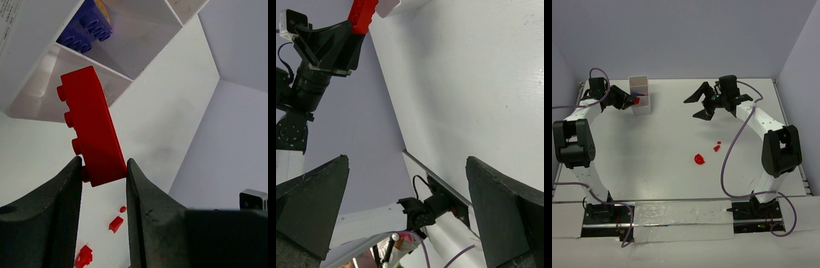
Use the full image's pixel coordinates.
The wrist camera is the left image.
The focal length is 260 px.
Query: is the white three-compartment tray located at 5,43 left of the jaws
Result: yes
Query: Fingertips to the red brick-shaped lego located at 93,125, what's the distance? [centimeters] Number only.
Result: 2.5
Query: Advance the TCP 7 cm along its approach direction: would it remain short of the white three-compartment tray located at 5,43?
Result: no
